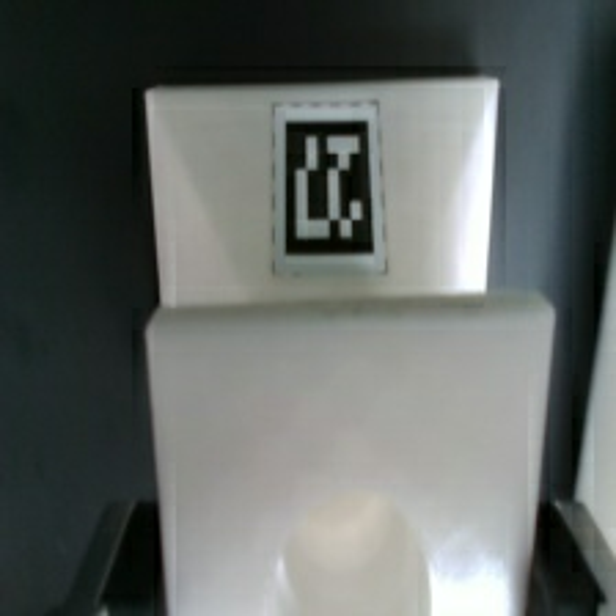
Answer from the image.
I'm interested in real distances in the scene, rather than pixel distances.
[INFO] the spot at <207, 193>–the spot at <510, 78> distance: 0.081 m
[INFO] foreground pick, the spot at <207, 193> vs the spot at <510, 78>: the spot at <207, 193>
[INFO] the spot at <204, 240> to the spot at <356, 72> dist: 0.048 m
[INFO] the spot at <559, 89> depth beyond the spot at <204, 240>: 0.024 m
[INFO] measured depth of the spot at <199, 34>: 0.112 m
